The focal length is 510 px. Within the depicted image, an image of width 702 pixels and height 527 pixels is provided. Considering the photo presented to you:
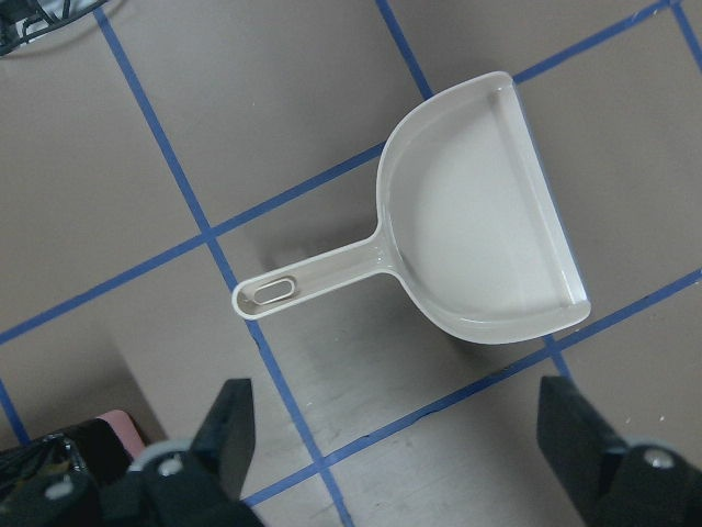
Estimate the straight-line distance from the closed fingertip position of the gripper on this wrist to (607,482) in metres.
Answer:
0.081

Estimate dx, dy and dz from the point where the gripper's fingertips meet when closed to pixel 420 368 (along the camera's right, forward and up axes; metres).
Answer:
(0.044, 0.314, -0.059)

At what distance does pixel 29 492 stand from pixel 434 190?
41.3 centimetres

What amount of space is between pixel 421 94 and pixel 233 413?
1.341 ft

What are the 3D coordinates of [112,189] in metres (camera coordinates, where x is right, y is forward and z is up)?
(-0.228, 0.472, 0.067)

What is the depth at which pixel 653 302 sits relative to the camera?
0.474 meters

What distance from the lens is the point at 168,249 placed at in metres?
0.472

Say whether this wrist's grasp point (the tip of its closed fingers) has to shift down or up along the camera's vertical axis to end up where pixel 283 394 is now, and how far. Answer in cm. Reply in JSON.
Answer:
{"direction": "down", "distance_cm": 8.3}

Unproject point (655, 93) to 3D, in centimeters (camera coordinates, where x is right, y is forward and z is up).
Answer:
(27.4, 47.4, 15.6)

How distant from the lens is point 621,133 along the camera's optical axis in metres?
0.474

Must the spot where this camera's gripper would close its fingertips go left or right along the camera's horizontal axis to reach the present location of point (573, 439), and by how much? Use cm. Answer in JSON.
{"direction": "right", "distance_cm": 3.9}

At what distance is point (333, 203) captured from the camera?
0.473 metres

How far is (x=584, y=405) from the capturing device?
0.123 m

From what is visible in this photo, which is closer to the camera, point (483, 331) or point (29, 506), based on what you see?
point (29, 506)

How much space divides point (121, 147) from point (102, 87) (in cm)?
5.8

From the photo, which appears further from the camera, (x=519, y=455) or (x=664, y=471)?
(x=519, y=455)

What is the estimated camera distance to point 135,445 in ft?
1.505

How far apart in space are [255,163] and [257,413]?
231 millimetres

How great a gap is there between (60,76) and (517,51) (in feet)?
1.384

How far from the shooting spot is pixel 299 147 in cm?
47.3

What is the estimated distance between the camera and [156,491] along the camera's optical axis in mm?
91

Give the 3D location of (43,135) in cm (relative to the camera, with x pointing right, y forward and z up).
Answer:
(-29.2, 47.1, 11.7)

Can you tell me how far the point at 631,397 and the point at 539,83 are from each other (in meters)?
0.303

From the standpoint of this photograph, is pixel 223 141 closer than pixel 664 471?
No

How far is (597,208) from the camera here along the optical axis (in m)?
0.474
